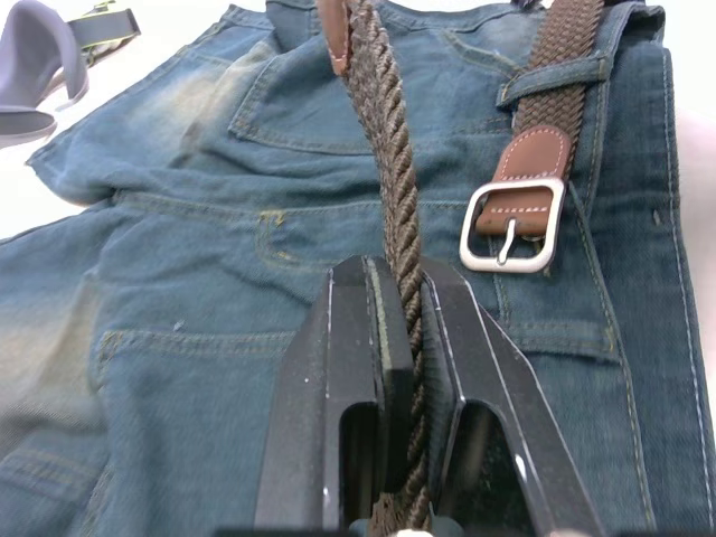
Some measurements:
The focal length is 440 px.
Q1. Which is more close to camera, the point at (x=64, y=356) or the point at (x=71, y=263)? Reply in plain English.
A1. the point at (x=64, y=356)

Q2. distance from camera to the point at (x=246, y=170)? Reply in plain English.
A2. Somewhere near 30.0 centimetres.

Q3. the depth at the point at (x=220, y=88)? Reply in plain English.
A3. I'd estimate 37.5 centimetres.

